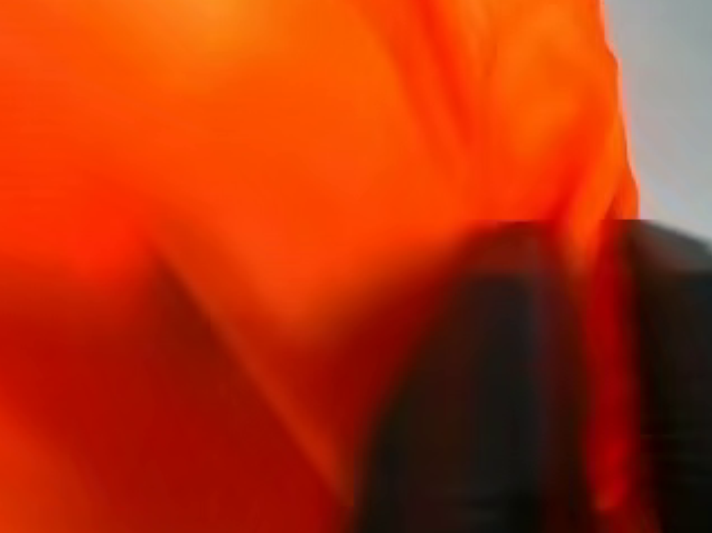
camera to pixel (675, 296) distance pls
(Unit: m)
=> 0.073 m
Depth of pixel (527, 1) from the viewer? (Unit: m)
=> 0.115 m
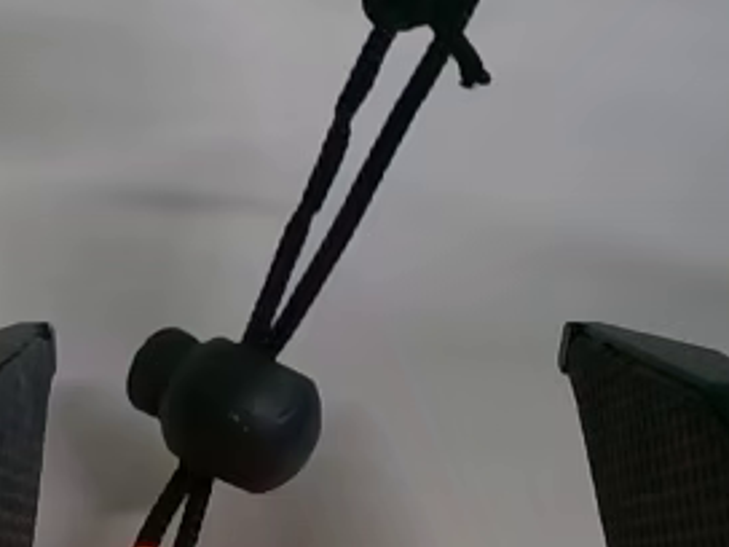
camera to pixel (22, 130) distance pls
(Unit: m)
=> 0.153 m
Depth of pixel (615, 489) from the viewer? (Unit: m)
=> 0.096 m
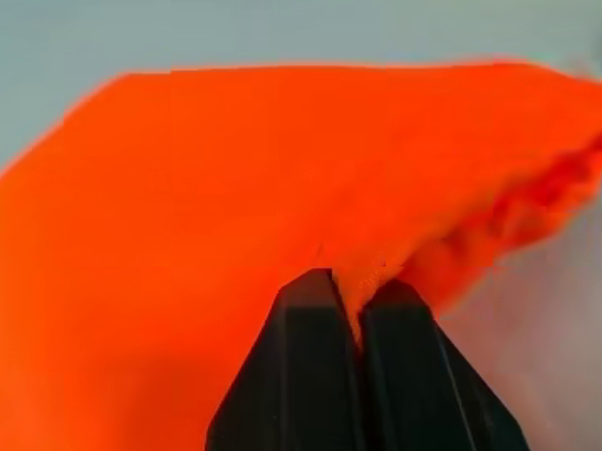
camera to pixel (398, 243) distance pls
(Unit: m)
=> 0.095 m
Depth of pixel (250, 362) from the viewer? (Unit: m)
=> 0.072 m
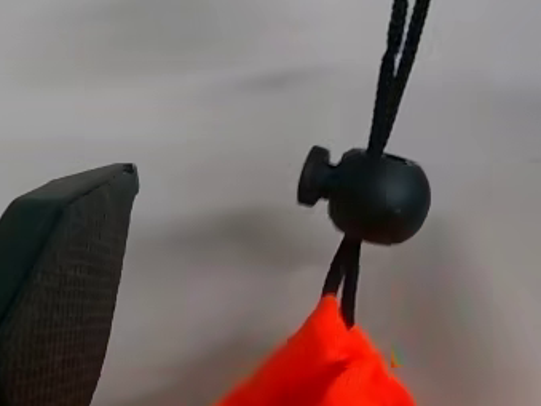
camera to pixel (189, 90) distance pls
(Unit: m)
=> 0.158 m
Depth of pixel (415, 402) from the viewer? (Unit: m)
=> 0.107 m
